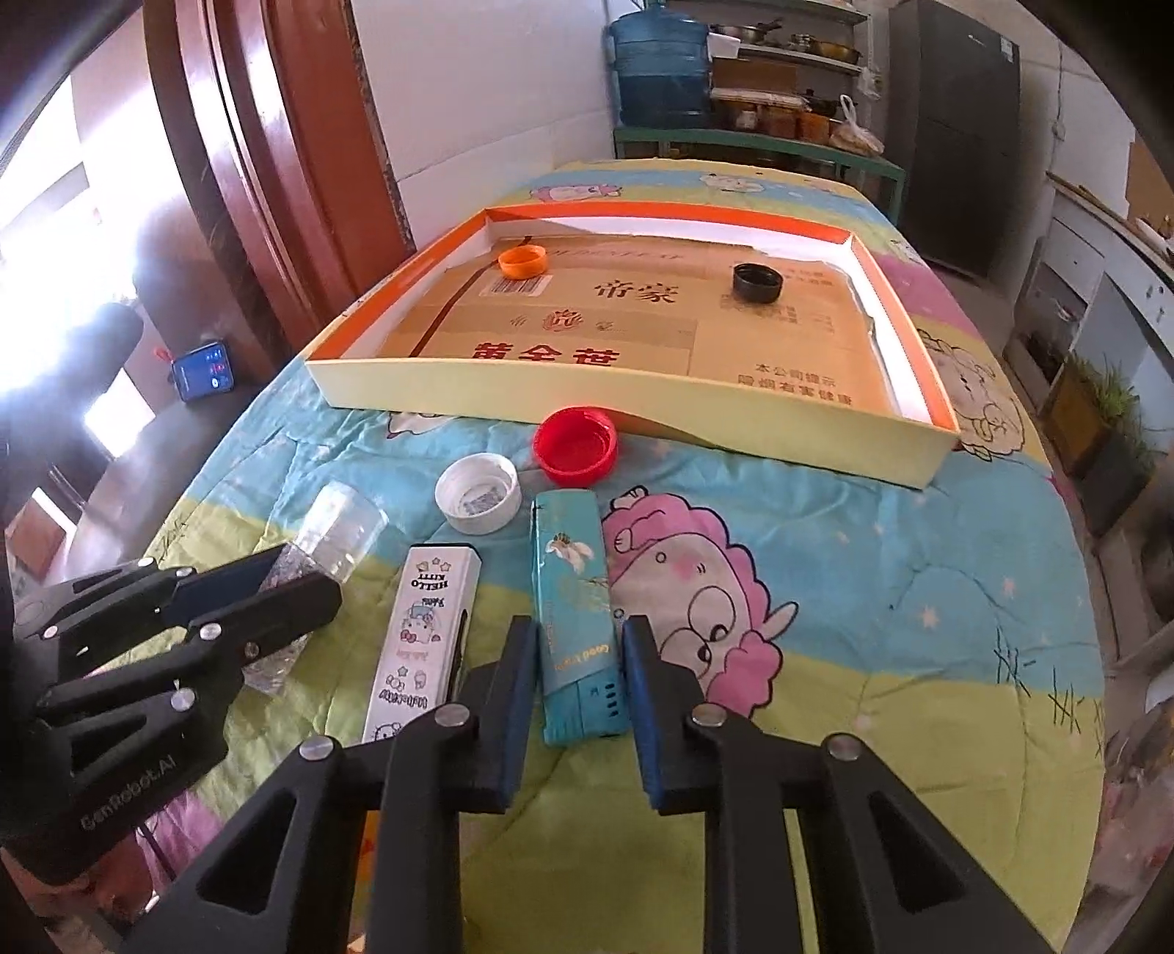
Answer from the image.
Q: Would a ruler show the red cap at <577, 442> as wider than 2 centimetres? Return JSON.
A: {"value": true}
